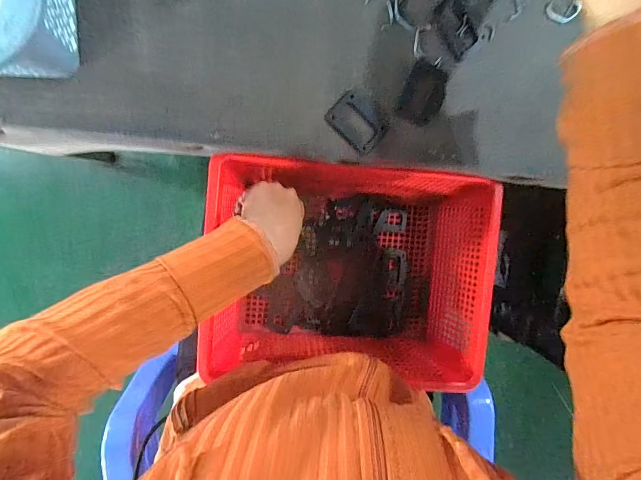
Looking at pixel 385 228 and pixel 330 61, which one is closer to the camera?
pixel 330 61

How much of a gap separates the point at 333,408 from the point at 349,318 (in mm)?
231

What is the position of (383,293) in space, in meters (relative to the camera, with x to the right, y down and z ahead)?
(0.082, 0.070, 0.470)

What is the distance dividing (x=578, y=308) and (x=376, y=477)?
7.49 inches

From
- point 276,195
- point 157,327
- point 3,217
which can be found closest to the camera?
point 157,327

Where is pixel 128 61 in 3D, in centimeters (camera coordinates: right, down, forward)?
(-15.8, -14.7, 29.7)

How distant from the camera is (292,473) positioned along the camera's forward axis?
0.18 m

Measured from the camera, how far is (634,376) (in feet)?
0.68

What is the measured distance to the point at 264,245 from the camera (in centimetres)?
30.9

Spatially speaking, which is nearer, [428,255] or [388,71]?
[388,71]

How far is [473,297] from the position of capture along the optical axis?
1.321 ft

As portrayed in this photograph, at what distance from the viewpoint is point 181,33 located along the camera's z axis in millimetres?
301

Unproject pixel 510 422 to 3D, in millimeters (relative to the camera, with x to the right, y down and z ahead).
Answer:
(310, 297, 586)

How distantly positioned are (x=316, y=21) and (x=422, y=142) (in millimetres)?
141

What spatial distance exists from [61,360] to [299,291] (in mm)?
268

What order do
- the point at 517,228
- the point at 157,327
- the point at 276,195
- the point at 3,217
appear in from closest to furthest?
the point at 157,327
the point at 276,195
the point at 517,228
the point at 3,217

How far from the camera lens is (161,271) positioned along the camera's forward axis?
272mm

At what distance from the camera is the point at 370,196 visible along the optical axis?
0.46 metres

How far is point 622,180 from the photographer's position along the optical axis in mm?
218

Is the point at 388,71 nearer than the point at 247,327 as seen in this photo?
Yes

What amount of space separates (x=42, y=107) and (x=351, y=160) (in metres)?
0.27

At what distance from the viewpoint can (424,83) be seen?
0.33 m

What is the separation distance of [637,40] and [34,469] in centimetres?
38.8
